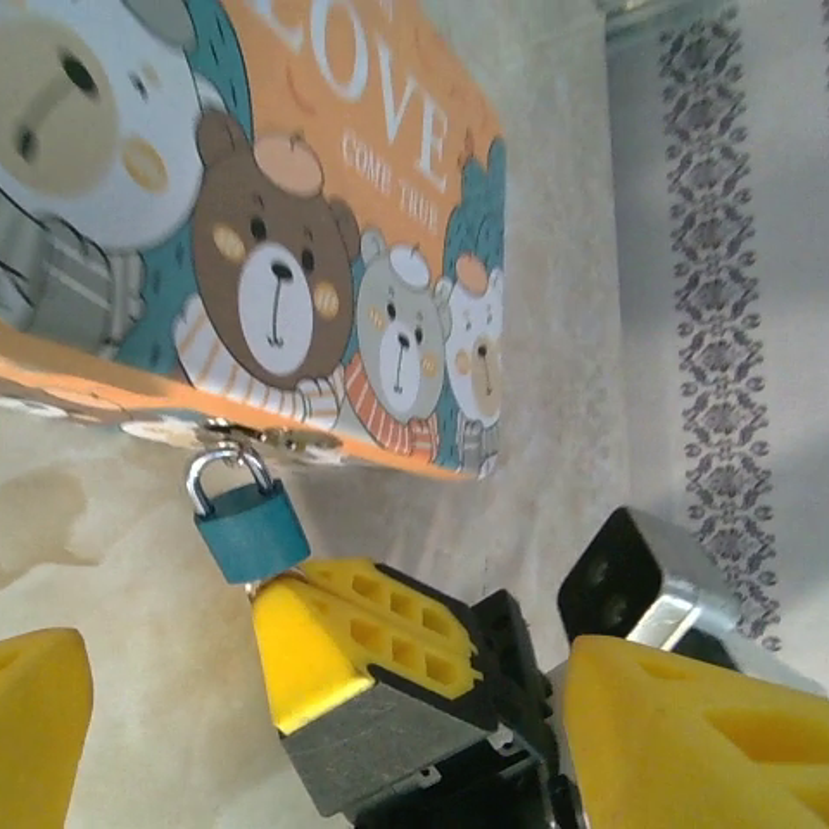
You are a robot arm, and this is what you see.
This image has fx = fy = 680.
Question: Gripper vs the bear-printed tin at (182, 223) in the camera picture: move up or move down to point straight at it?
Answer: up

Question: How far does the TCP still need to travel forward to reach the level of the bear-printed tin in millimeters? Roughly is fine.
Answer: 51 mm

Question: What's the z-distance of the tiny blue padlock from the camera in millimeters? Roughly is fine.
Answer: 176 mm

